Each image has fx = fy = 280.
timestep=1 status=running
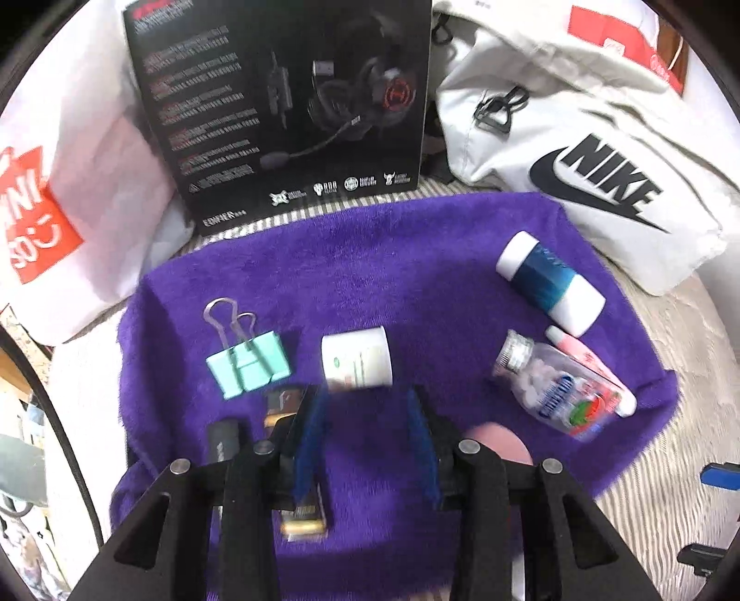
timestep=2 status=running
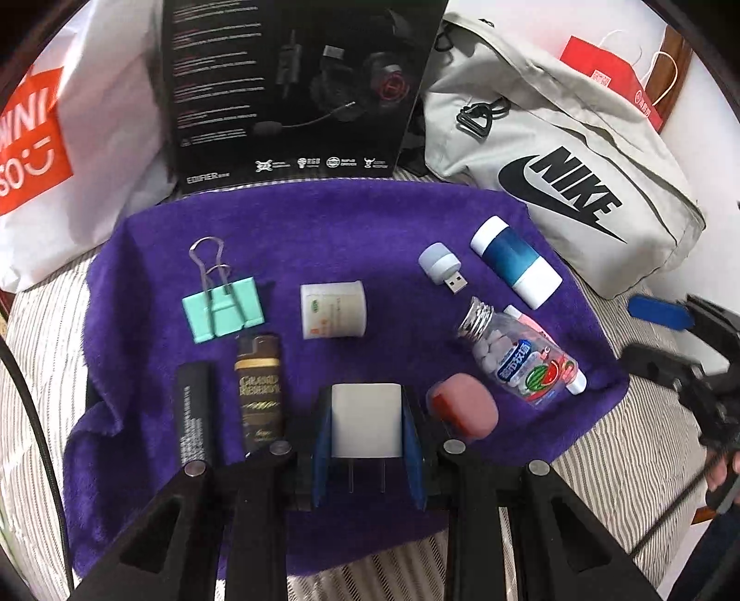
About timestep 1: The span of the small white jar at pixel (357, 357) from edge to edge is 0.032 m.
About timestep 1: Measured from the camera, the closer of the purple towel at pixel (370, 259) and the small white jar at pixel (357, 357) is the small white jar.
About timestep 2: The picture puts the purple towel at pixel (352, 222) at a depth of 0.198 m.
